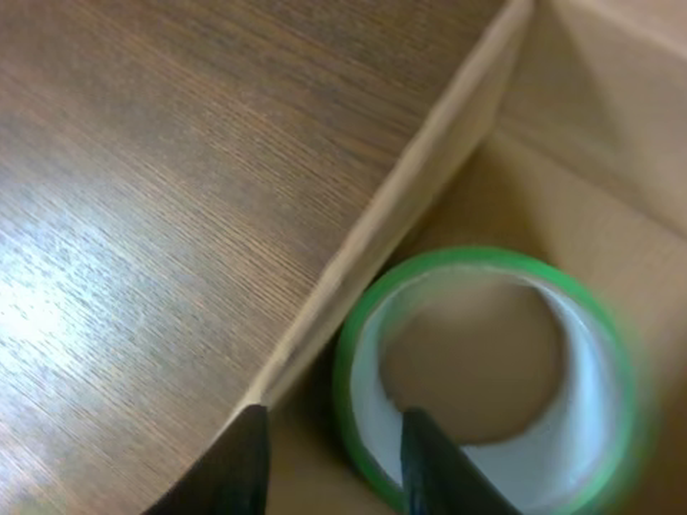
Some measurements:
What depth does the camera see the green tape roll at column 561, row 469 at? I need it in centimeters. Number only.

14

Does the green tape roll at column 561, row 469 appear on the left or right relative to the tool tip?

right

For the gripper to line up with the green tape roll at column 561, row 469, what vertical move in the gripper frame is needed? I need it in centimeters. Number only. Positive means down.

5

